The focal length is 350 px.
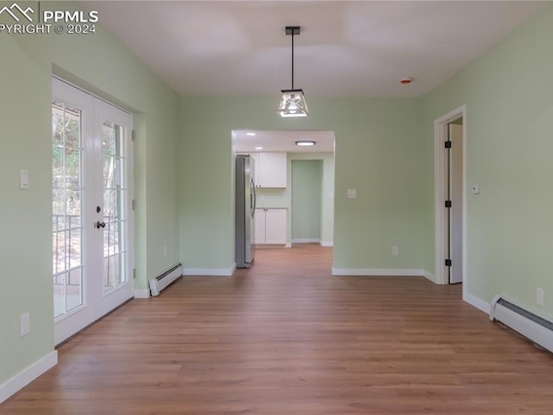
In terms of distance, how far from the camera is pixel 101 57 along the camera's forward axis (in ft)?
9.23

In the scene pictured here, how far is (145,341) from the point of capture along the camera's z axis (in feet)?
8.70

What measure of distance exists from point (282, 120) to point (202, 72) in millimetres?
1334

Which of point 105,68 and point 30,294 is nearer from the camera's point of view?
point 30,294

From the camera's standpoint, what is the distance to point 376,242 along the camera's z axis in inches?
190

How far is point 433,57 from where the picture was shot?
334cm

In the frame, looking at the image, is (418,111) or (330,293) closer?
(330,293)

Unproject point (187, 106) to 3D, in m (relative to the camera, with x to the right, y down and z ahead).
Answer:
(-1.21, -1.37, 4.79)

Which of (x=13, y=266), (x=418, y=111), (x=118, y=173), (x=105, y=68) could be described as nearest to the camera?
(x=13, y=266)

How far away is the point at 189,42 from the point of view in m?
3.08

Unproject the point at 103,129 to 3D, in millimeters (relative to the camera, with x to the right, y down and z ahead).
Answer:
(-1532, -696, 3146)

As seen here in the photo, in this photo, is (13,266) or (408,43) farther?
(408,43)

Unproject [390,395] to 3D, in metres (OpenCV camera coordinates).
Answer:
(0.63, 1.03, 1.88)

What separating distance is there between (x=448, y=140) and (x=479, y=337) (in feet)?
8.25

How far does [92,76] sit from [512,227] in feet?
11.6

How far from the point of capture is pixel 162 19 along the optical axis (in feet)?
8.82

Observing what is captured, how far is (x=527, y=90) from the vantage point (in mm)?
2646

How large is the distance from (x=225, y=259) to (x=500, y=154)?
346cm

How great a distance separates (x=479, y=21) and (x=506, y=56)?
0.50 m

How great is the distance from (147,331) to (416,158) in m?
3.92

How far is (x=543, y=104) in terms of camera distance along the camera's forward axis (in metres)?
2.47

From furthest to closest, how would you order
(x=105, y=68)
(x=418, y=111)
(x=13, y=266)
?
(x=418, y=111), (x=105, y=68), (x=13, y=266)

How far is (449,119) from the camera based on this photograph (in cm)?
405
